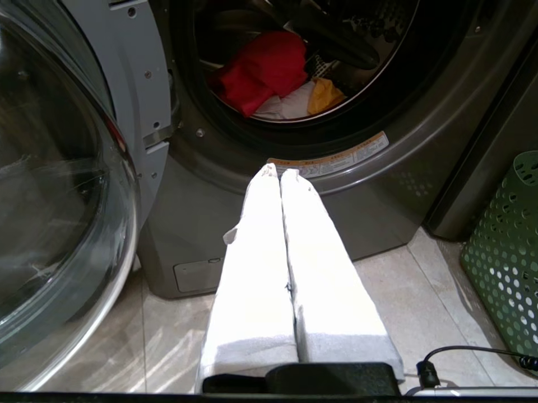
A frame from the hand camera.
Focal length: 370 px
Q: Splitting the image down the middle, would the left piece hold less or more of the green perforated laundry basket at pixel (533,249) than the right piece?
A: less
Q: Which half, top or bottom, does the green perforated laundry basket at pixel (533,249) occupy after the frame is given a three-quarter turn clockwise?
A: top
